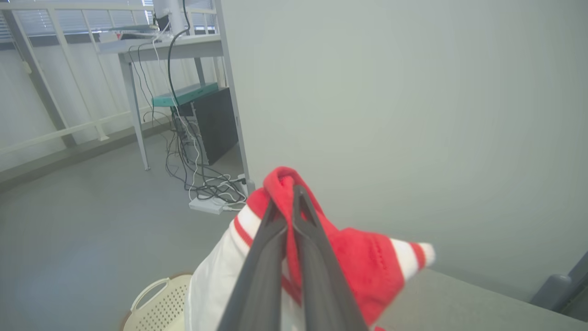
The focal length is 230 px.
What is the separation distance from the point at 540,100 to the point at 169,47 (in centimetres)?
103.3

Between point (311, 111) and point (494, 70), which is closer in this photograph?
point (494, 70)

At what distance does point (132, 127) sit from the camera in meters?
2.095

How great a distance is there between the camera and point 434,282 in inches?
14.86

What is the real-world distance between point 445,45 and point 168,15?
0.915 metres

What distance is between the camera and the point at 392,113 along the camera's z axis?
526 mm

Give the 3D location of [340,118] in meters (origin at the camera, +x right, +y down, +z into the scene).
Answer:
(0.122, -0.113, 0.600)

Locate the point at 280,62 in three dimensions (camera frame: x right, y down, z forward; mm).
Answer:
(-37, -270, 617)

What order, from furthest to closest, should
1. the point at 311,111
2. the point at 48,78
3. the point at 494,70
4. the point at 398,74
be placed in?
the point at 48,78
the point at 311,111
the point at 398,74
the point at 494,70

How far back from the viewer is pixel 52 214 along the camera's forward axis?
115.2cm

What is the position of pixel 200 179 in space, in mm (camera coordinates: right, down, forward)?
(-557, 107, 1351)

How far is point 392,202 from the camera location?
0.631 metres

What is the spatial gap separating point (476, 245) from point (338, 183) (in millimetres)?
380

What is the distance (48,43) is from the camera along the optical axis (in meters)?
1.466

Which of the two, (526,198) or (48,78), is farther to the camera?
(48,78)

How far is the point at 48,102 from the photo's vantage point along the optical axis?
62.47 inches

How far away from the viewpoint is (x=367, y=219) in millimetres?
704

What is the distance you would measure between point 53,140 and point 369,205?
7.727 feet

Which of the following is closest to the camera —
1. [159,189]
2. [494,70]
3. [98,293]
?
[494,70]

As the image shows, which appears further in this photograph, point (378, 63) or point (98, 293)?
point (98, 293)

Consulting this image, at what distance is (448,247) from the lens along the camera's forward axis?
60.0cm

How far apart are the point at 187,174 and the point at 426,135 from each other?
131.4cm

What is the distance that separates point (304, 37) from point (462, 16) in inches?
12.70
